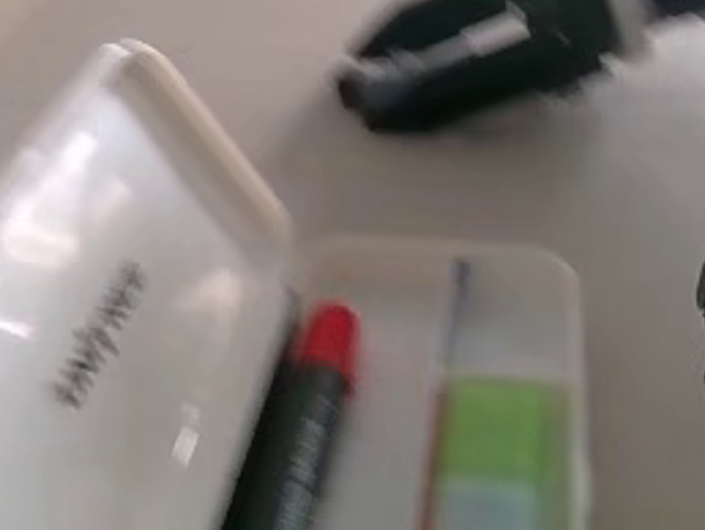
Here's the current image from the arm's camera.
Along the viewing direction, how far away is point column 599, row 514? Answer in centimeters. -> 27.7
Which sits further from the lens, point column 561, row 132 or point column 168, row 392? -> point column 561, row 132
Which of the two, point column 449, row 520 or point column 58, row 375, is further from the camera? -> point column 449, row 520
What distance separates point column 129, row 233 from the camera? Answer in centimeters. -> 27.2
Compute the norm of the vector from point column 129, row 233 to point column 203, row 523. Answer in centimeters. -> 7.4
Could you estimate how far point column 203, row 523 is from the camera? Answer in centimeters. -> 25.2
